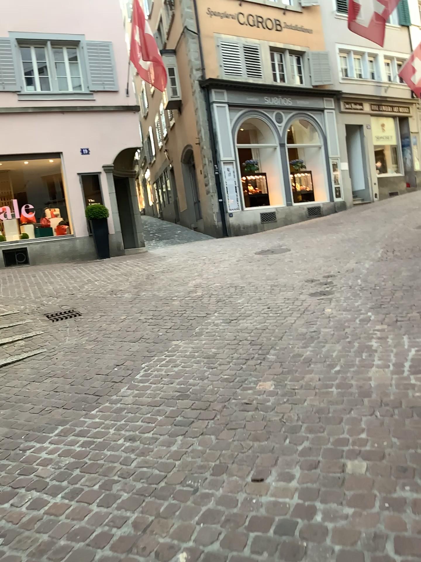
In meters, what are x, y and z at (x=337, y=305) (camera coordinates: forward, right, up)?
(4.87, 1.34, -0.32)

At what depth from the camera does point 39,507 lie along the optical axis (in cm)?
215

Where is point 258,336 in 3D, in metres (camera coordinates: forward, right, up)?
(4.23, 0.45, -0.55)

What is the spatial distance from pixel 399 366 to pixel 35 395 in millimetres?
2603

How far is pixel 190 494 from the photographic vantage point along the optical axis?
206 centimetres

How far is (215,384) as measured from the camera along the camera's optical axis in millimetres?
3273

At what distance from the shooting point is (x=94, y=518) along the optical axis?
2016 millimetres

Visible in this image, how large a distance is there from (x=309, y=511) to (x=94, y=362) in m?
2.69

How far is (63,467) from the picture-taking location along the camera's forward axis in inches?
96.7

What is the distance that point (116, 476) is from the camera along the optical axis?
7.58 ft

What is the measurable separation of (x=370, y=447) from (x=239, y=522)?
74cm

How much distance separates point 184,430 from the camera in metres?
2.67

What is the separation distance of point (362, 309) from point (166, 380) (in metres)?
2.15

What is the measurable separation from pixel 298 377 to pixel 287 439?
0.80 meters

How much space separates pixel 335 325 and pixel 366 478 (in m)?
2.33

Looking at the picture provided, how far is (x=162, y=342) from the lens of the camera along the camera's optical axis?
4461 mm

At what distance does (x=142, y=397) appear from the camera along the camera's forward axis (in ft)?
10.6

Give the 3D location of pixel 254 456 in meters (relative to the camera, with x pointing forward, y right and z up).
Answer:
(2.27, 0.22, -0.88)
